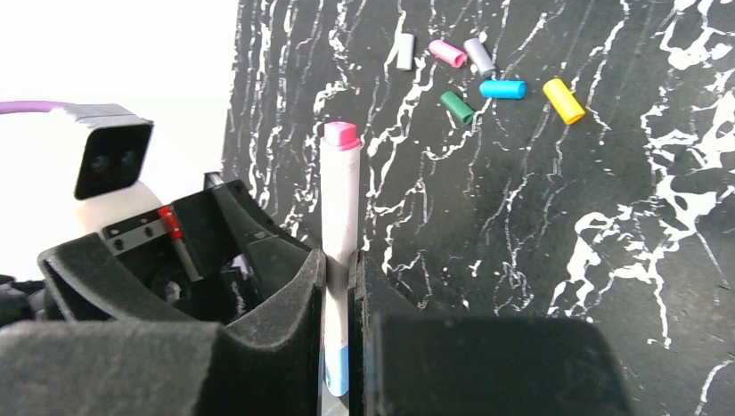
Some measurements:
(1) The point at <170, 43> vs the point at <325, 39>: is the first one nearer the camera?
Solution: no
(2) which one closer to camera, the point at <514, 348> or the point at <606, 53>?
Solution: Between the point at <514, 348> and the point at <606, 53>, the one that comes first in depth is the point at <514, 348>.
(3) Figure out whether the point at <485, 46> or the point at <30, 134> is nearer the camera.
Solution: Measured from the camera, the closer of the point at <30, 134> and the point at <485, 46> is the point at <485, 46>.
(4) How far away from the viewer does the point at <549, 356> sit?
Solution: Judging by eye, the point at <549, 356> is 3.2 cm from the camera.
(5) What distance separates the point at <514, 348> from the point at <485, 46>?
Solution: The point at <485, 46> lies at a distance from the point at <514, 348> of about 31.2 cm.
(6) How far apart, point to point, are the point at <170, 43> and the point at <606, 53>?
Solution: The real-world distance between the point at <170, 43> and the point at <606, 53> is approximately 57.1 cm.
(7) Give me the direct distance from the point at <549, 356> to the point at <30, 134>.
Solution: The segment joining the point at <549, 356> and the point at <30, 134> has a length of 68.6 cm.
